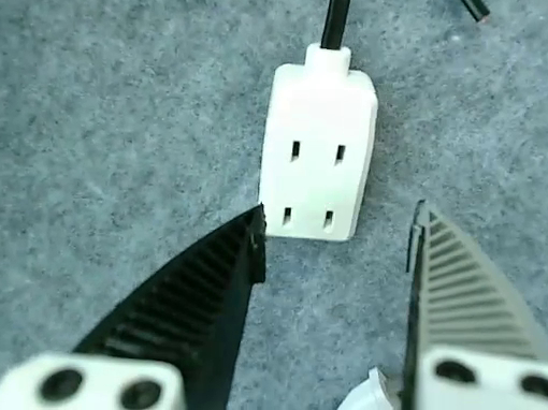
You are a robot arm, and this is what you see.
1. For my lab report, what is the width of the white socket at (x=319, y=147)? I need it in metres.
0.03 metres
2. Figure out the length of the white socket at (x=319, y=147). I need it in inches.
2 inches
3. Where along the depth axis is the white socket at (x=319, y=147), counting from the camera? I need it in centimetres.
13 centimetres
